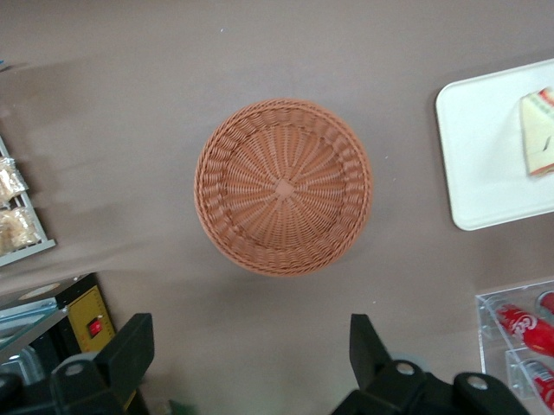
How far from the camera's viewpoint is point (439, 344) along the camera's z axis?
660 millimetres

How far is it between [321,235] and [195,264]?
241 millimetres

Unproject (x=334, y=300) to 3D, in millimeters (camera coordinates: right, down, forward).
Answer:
(106, 170, 644)

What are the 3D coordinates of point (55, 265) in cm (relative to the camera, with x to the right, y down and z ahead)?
(-42.0, 10.1, 62.7)

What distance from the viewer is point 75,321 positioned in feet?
1.77

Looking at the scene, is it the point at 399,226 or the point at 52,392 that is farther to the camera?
the point at 399,226

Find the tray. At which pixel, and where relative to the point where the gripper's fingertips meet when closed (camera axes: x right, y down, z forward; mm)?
[484,147], offset (379, -168, 434)

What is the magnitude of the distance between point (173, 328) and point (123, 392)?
1.878ft

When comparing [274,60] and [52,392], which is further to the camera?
[274,60]

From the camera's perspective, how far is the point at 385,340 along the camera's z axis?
25.90 inches

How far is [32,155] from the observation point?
1.949ft

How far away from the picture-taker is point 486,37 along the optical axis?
57.0cm

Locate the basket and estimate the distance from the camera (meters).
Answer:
(284,186), 0.594 meters

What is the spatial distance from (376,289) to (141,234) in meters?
0.45

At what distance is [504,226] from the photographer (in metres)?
0.62

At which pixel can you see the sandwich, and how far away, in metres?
[538, 130], 0.586 metres

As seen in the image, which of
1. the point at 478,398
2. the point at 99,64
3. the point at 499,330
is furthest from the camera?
the point at 499,330

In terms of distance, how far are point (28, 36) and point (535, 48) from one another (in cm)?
86.0

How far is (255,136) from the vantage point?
0.58 metres

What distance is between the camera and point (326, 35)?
56.8 centimetres
